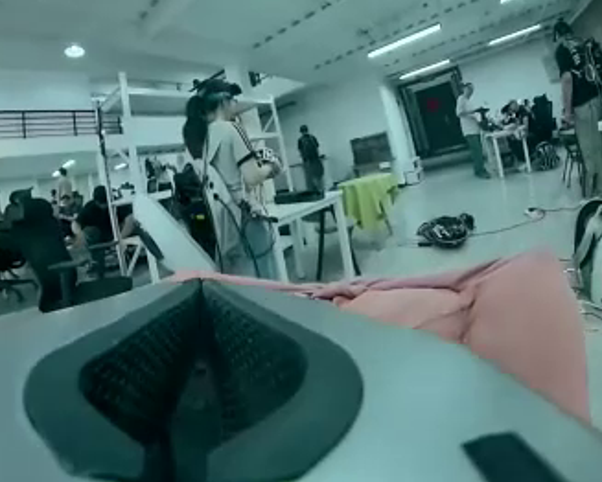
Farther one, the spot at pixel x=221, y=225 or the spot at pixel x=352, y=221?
spot at pixel x=352, y=221
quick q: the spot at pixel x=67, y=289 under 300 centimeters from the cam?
yes
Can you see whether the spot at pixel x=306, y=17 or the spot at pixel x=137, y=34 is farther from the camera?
spot at pixel x=306, y=17
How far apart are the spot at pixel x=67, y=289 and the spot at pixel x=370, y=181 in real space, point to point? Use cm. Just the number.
269
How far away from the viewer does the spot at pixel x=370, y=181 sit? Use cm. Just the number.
283
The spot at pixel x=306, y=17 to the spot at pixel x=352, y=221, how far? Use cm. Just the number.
265
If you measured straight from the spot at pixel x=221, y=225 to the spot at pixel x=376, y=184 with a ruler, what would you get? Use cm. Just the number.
207
